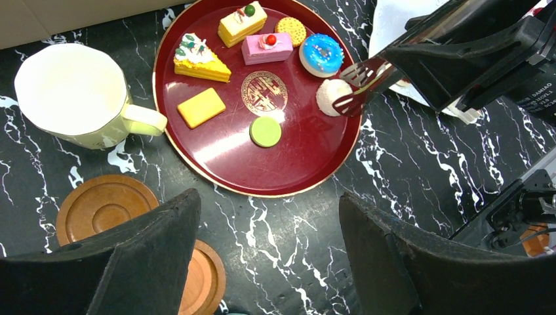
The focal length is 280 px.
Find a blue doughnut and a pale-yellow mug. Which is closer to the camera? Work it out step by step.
Blue doughnut: pixel (323, 52), depth ≈ 42.2 cm
Pale-yellow mug: pixel (72, 92), depth ≈ 24.1 cm
Compare the depths: 24.1 < 42.2
Closer to the camera: pale-yellow mug
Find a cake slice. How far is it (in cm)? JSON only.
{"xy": [197, 63], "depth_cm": 35.7}
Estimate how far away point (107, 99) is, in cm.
24.9
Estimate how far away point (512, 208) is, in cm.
53.3
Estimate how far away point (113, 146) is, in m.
0.319
